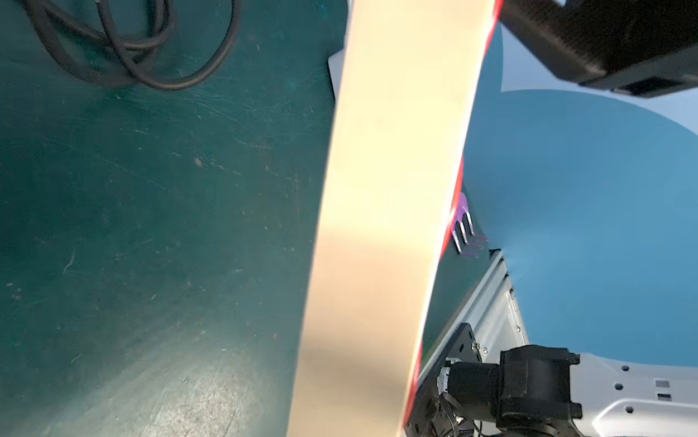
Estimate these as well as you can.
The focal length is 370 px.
how far is the spot at (693, 77) from the spot at (89, 293) in real life
A. 10.8in B. 5.6in
Answer: A. 10.8in
how far is the spot at (40, 23) from the spot at (279, 107) in real life
A. 15.2in B. 7.2in
Answer: B. 7.2in
how far is the spot at (649, 113) from the spot at (276, 224) in real life
A. 29.7in B. 20.3in C. 13.9in
Answer: B. 20.3in
Compute the depth of the spot at (279, 107) in camera coordinates.
A. 13.5in B. 8.3in
Answer: A. 13.5in
Checking: how far is the spot at (693, 77) from my camera right now?
A. 2.2in B. 4.9in
Answer: B. 4.9in
Which is the far one, the spot at (89, 293) or the spot at (649, 113)?
A. the spot at (89, 293) B. the spot at (649, 113)
Answer: B. the spot at (649, 113)
